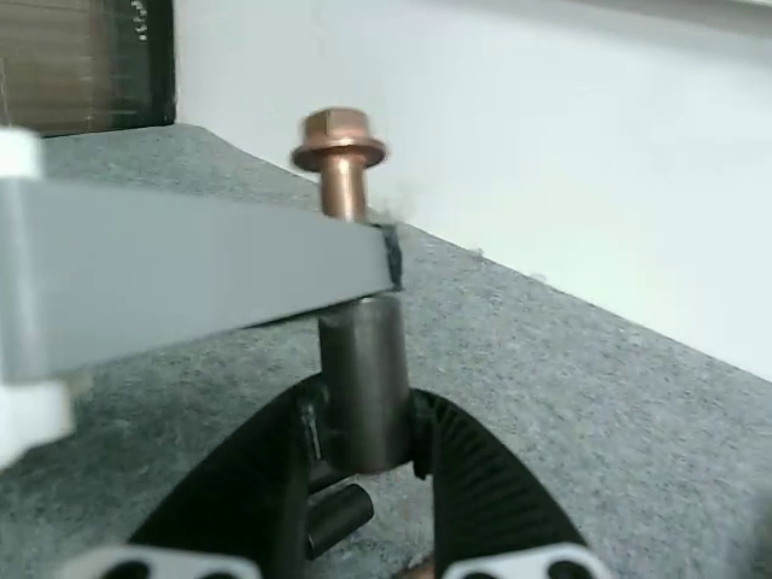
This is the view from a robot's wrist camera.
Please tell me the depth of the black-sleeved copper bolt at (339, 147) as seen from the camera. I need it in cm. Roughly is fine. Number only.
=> 12
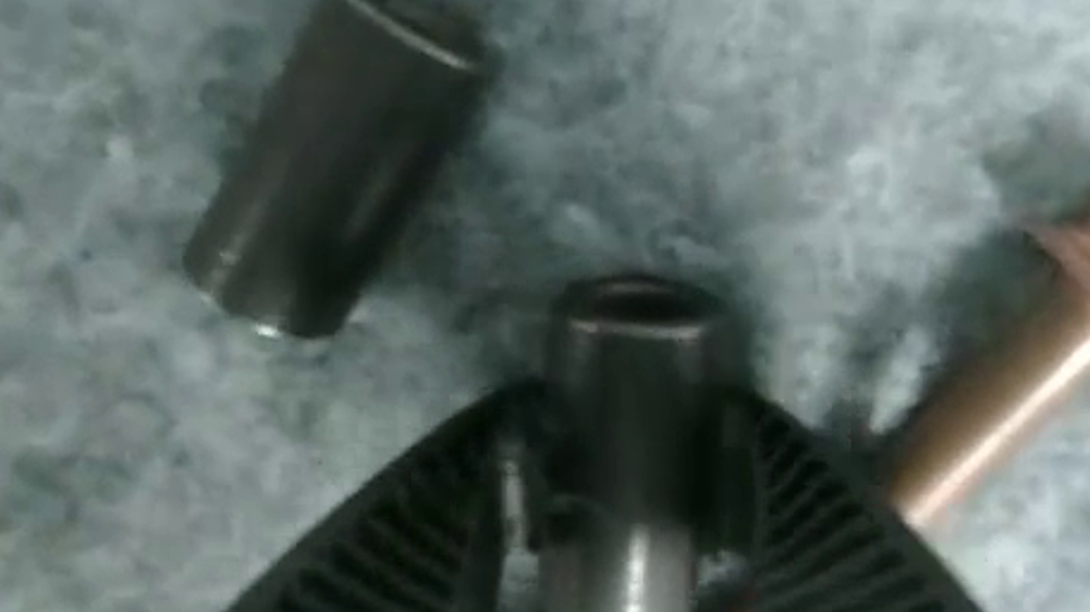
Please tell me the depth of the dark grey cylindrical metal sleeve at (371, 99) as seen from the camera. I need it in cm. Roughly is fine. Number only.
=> 10
